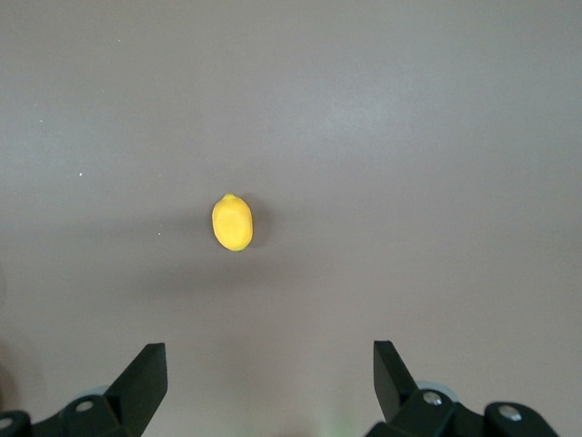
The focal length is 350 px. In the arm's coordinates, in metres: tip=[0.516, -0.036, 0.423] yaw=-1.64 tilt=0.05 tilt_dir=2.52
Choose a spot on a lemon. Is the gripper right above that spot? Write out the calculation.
Lemon: at (231, 213)
Spot straight below the gripper: (291, 214)
Gap right in the image ≈ -0.090 m
Gap up in the image ≈ 0.010 m
Image right, in the arm's axes = (cos(yaw), sin(yaw)) = (cos(-1.64), sin(-1.64)) = (-0.069, -0.998)
Image up, in the arm's axes = (-sin(yaw), cos(yaw)) = (0.998, -0.069)
Move = gap right × image right + gap up × image up = -0.090 × (-0.069, -0.998) + 0.010 × (0.998, -0.069) = (0.016, 0.089) m
Goal = tip + move = (0.516, -0.036) + (0.016, 0.089) = (0.532, 0.053) m
Distance to move = √(0.016² + 0.089²) = 0.090 m
Lined up (within 0.02 m)? 0.090 ≥ 0.02, so no
